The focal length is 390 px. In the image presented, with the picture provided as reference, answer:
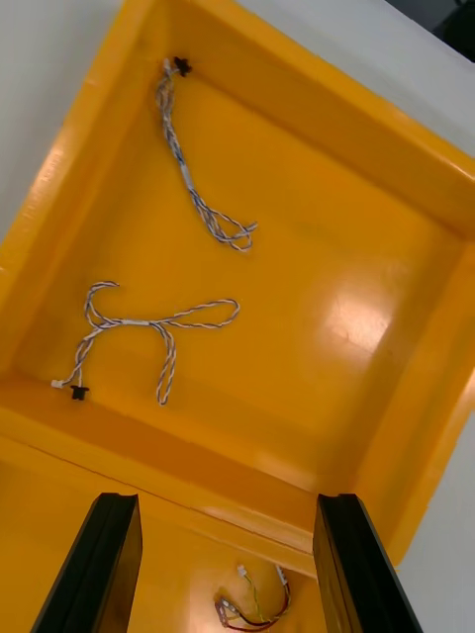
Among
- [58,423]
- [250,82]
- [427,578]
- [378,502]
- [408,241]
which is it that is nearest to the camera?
[58,423]

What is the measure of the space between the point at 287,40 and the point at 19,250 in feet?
0.72

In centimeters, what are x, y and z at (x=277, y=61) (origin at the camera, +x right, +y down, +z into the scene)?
(3.3, -17.1, 26.0)

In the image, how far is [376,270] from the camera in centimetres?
34.1

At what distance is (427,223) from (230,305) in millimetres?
194

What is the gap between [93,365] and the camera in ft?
1.00

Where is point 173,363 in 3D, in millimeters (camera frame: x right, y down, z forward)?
(-44, 38, 313)

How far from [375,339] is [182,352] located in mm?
170

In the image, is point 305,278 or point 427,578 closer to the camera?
point 305,278

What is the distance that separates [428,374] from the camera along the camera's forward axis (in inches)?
13.31

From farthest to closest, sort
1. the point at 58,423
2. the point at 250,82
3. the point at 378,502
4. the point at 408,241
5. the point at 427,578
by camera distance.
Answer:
the point at 427,578 → the point at 408,241 → the point at 378,502 → the point at 250,82 → the point at 58,423

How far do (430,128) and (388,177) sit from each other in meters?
0.07

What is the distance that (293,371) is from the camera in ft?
1.09

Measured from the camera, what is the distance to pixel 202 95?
30.6 cm

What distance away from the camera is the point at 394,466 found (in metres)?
0.32

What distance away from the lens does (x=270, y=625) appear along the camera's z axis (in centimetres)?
34.1

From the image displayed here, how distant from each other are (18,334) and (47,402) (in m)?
0.06

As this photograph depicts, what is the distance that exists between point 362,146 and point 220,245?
13.4 centimetres

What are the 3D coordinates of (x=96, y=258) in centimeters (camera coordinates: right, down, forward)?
(-10.2, -4.4, 30.0)

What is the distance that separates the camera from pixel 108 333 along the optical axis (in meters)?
0.30

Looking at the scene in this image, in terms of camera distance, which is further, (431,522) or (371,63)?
(431,522)

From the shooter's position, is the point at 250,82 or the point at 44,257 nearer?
the point at 44,257

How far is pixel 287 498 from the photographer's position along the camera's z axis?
0.31 metres
